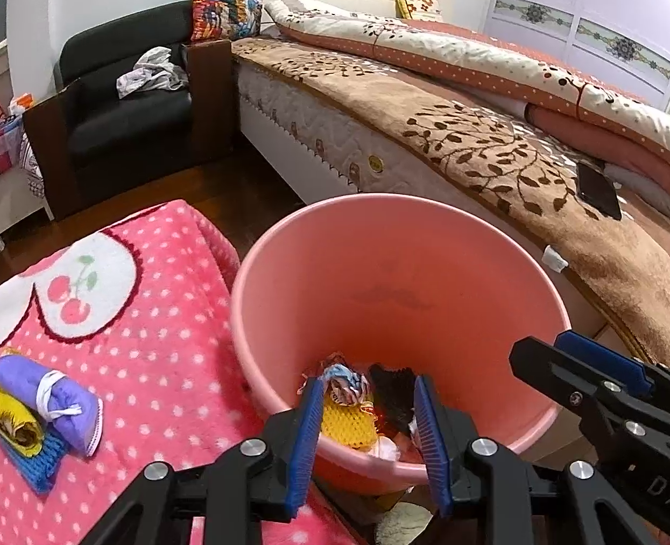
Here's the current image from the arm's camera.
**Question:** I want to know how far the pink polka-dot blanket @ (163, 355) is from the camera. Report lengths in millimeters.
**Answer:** 189

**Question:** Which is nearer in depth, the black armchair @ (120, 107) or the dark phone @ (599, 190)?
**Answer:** dark phone

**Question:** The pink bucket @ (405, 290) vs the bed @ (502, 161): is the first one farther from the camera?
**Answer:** No.

